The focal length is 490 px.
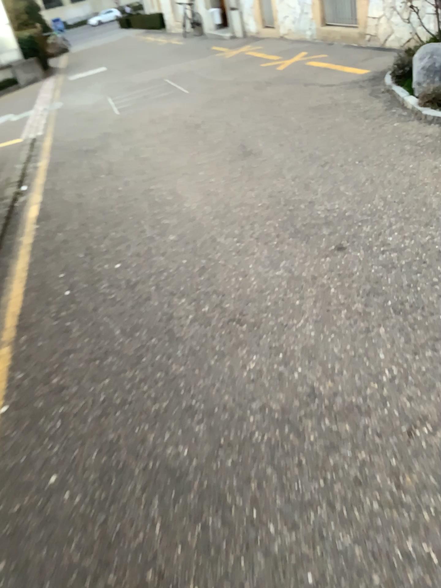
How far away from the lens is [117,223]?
3.75 metres

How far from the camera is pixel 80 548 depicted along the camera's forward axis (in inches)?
58.9

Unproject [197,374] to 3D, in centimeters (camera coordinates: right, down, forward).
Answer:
(-9, 36, 204)

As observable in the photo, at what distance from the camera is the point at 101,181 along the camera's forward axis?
15.6ft

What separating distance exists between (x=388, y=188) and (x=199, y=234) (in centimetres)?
123

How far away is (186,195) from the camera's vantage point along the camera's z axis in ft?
12.6

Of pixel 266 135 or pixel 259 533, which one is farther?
pixel 266 135

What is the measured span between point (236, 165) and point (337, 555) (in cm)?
337

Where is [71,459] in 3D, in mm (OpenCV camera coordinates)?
(-548, 635, 1817)

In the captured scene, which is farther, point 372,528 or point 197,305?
point 197,305

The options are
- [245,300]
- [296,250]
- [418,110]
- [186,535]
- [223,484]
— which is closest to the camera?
[186,535]

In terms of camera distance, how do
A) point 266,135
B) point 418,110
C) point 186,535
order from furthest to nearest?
1. point 266,135
2. point 418,110
3. point 186,535

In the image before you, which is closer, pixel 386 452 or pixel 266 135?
pixel 386 452

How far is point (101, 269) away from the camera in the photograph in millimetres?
3135

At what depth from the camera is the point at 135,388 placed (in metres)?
2.07

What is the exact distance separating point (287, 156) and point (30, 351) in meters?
2.62

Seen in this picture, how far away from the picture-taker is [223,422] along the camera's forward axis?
5.86ft

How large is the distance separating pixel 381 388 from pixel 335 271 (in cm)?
82

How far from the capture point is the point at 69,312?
276 cm

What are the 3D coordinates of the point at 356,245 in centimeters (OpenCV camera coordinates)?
(72, -22, 260)

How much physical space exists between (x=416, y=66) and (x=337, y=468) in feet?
12.6

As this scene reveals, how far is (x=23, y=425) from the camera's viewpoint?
2.04m

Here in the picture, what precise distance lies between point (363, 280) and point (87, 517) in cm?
153
